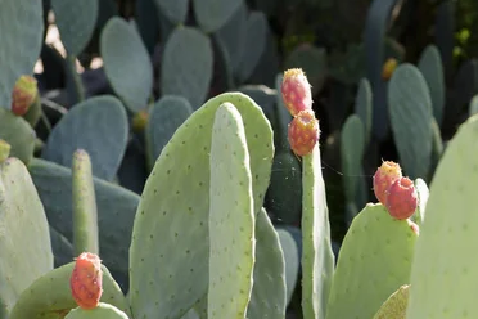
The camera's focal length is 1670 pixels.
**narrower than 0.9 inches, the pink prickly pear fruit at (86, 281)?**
no

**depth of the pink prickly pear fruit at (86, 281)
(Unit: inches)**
77.1

